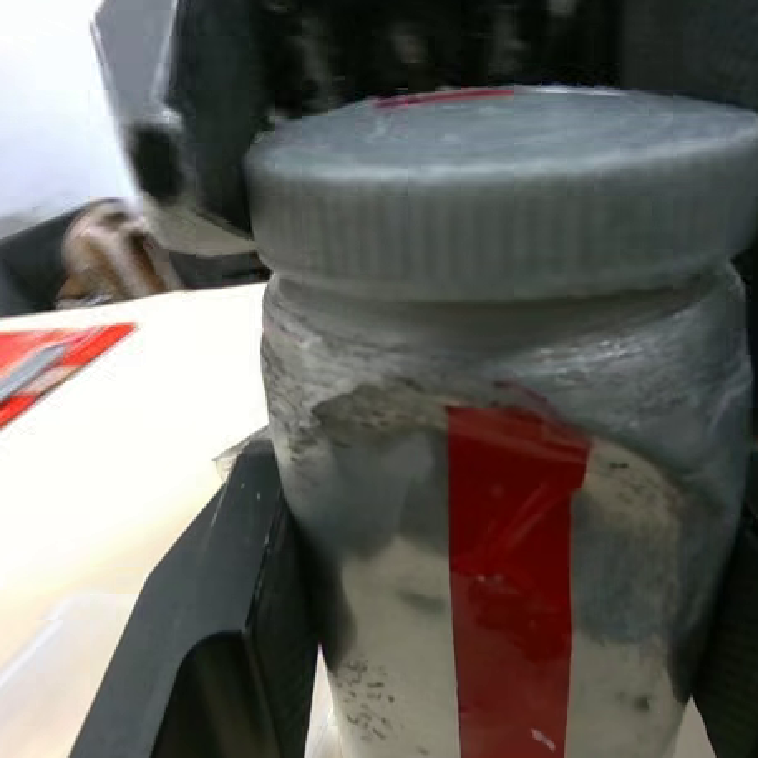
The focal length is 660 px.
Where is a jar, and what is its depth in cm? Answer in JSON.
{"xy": [510, 369], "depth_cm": 5.4}
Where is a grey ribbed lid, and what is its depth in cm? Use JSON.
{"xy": [534, 228], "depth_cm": 5.0}
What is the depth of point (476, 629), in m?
0.06
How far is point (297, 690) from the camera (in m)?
0.07
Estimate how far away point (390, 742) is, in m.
0.08
